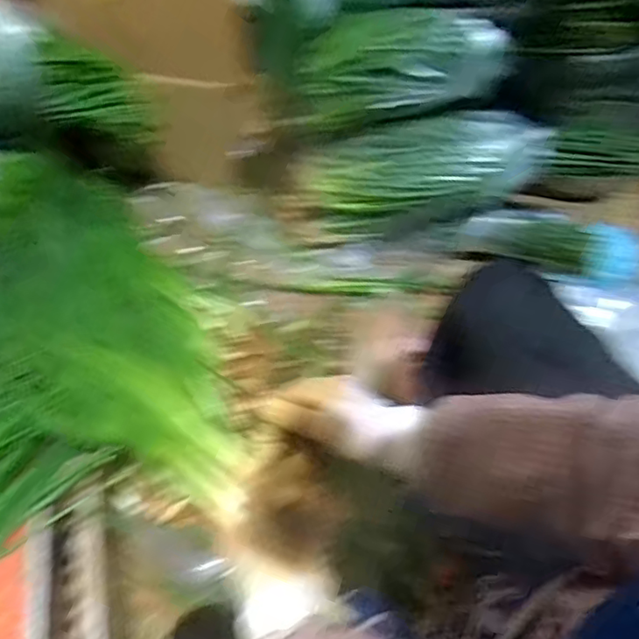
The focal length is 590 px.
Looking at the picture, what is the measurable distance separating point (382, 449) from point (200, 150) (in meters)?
0.825

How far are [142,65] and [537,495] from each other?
945 millimetres

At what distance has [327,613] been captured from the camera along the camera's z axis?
1.286ft

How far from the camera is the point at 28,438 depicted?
1.751 ft

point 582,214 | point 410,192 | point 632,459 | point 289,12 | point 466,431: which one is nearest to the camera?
point 632,459

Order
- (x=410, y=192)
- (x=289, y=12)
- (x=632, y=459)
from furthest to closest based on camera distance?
1. (x=410, y=192)
2. (x=289, y=12)
3. (x=632, y=459)

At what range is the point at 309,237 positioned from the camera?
102.6 cm

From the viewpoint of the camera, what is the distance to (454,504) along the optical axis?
0.438 metres

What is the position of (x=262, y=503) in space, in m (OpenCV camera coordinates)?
(-0.044, 0.138, 0.442)

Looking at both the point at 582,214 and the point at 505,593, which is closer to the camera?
the point at 505,593

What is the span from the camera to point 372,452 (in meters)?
0.457

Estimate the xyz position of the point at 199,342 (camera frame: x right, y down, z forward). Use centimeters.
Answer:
(-18.8, 3.6, 90.6)

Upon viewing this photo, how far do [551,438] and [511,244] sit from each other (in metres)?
0.665

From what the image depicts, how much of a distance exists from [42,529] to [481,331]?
0.459 metres

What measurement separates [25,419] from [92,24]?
72.7 centimetres

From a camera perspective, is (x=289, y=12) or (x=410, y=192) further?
(x=410, y=192)

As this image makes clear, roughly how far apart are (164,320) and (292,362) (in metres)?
0.210

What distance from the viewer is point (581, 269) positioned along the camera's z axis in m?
1.050

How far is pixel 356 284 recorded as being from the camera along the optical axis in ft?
3.315

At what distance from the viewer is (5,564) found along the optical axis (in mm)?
539

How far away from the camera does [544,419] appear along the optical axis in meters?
0.426

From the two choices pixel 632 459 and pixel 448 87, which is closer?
pixel 632 459

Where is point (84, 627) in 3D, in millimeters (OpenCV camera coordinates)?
(-241, 316, 584)
